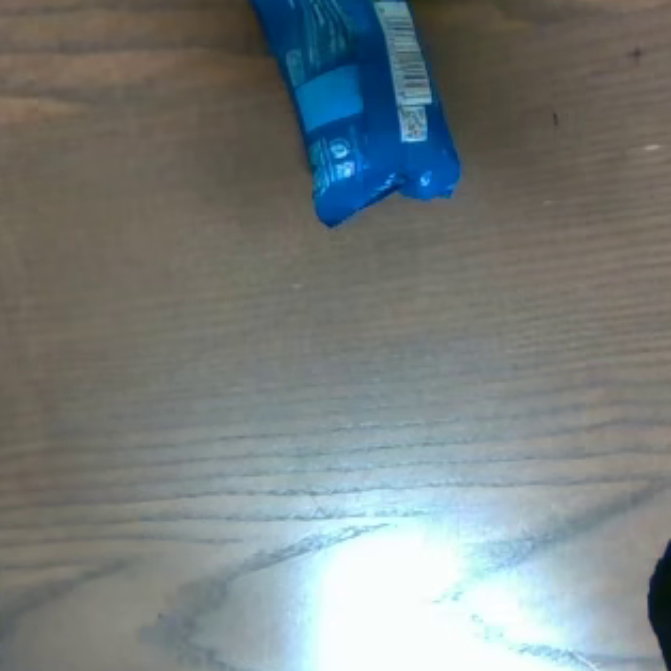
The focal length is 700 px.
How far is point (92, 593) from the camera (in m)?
0.284
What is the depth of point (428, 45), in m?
0.265
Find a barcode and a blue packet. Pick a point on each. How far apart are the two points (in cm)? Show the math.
Barcode: at (394, 18), depth ≈ 23.2 cm
Blue packet: at (328, 3), depth ≈ 23.3 cm
Difference across the image ≈ 2.3 cm
Depth difference = 23.3 − 23.2 = 0.1 cm
Total distance = √(difference across the image² + depth difference²) = √(2.3² + 0.1²) = 2.3 cm
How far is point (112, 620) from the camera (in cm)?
28.4
